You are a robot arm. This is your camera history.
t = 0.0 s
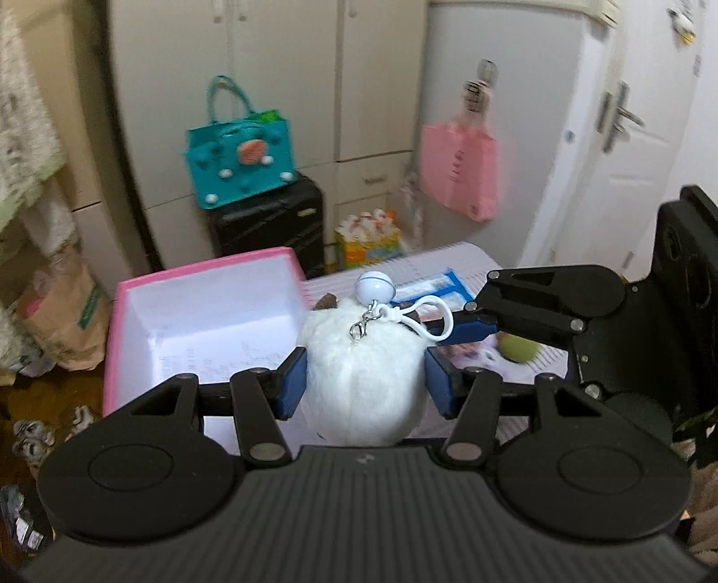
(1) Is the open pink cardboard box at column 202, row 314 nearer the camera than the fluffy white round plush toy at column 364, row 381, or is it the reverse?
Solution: The fluffy white round plush toy.
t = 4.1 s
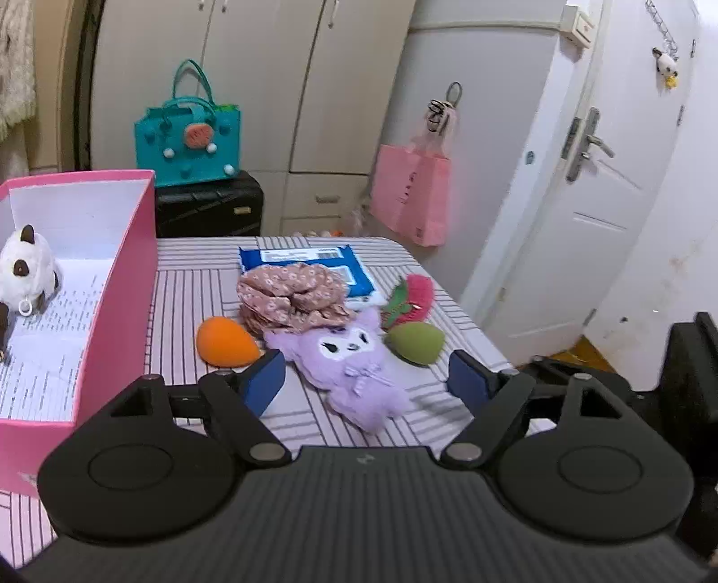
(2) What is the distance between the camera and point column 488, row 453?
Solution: Around 0.059m.
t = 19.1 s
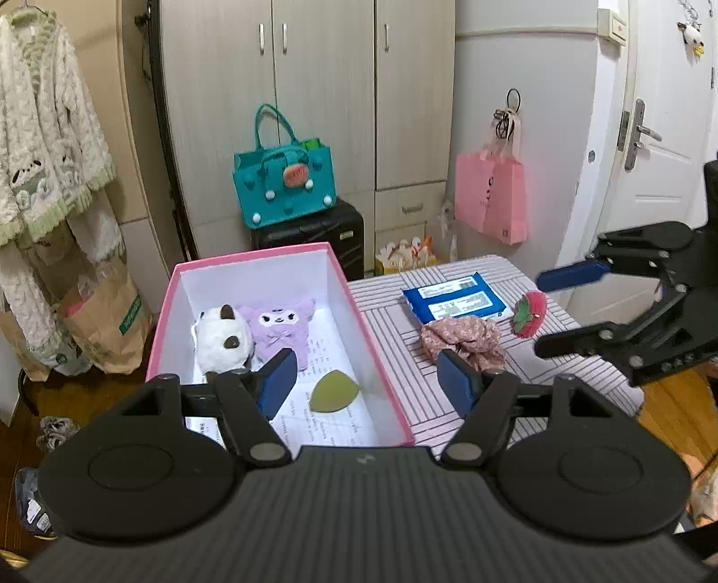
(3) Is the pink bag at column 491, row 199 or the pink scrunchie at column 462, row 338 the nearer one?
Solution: The pink scrunchie.
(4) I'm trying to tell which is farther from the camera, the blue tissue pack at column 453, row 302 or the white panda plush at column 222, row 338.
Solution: The blue tissue pack.
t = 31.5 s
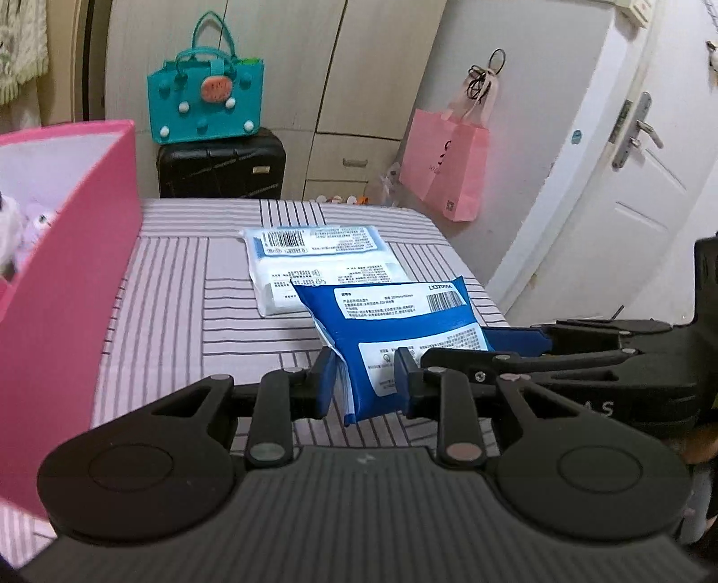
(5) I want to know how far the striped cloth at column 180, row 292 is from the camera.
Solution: Around 0.246m.
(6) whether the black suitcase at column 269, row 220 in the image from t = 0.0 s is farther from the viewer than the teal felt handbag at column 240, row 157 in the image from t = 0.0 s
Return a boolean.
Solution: True
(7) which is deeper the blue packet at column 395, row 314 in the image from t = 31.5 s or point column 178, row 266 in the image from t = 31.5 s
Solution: Point column 178, row 266 in the image from t = 31.5 s.
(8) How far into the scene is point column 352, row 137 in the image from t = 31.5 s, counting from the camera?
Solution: Around 1.139m.
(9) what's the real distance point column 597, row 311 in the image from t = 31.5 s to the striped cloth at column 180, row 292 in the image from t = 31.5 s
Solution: Around 1.462m.
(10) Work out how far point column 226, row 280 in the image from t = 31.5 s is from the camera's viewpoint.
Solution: Around 0.270m.
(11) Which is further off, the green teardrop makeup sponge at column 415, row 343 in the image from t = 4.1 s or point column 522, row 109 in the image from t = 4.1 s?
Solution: Point column 522, row 109 in the image from t = 4.1 s.
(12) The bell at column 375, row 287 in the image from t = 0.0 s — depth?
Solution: Around 0.178m.
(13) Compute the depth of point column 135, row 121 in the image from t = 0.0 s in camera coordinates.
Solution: Around 0.739m.
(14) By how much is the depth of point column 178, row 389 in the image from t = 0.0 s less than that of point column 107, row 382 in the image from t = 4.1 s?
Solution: 0.045m.
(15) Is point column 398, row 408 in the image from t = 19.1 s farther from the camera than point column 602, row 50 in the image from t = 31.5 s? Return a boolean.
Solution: False
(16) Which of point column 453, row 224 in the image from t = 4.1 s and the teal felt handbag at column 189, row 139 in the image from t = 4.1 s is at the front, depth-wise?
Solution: The teal felt handbag at column 189, row 139 in the image from t = 4.1 s.
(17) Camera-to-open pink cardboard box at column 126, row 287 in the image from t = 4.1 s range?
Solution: Around 0.190m.
